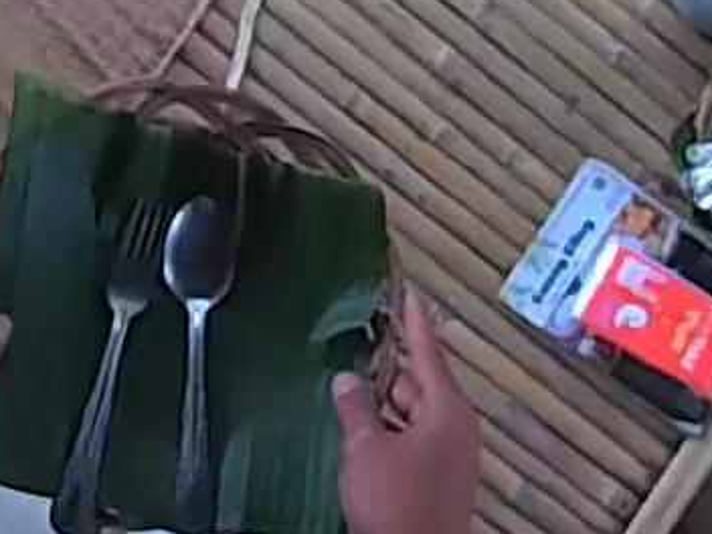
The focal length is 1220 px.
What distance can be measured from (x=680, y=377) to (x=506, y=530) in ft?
0.950

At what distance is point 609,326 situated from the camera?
1.549 metres

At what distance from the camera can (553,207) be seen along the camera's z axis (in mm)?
1568

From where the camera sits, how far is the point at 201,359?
2.194 feet

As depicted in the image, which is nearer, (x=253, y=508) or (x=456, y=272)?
(x=253, y=508)

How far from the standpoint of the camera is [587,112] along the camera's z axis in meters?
1.587

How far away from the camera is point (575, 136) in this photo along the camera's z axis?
158.7cm

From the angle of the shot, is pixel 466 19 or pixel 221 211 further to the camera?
pixel 466 19

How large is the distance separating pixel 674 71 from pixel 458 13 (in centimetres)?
28.7

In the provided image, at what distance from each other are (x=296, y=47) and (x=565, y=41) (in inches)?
13.95

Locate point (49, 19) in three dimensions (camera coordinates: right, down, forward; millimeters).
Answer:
(-371, -300, 1456)

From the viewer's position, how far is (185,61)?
4.857 ft

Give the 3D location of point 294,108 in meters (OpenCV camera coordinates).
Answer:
(-0.077, -0.197, 1.508)

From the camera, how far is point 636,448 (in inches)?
61.95

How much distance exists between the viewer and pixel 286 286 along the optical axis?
26.96 inches

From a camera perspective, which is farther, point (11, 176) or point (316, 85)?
point (316, 85)

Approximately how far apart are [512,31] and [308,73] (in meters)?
0.279

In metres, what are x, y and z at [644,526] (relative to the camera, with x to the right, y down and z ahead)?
(0.363, 0.328, 1.575)

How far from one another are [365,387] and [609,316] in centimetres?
93.9

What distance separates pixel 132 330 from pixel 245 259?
0.245 feet

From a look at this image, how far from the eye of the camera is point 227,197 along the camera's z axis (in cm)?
68.3
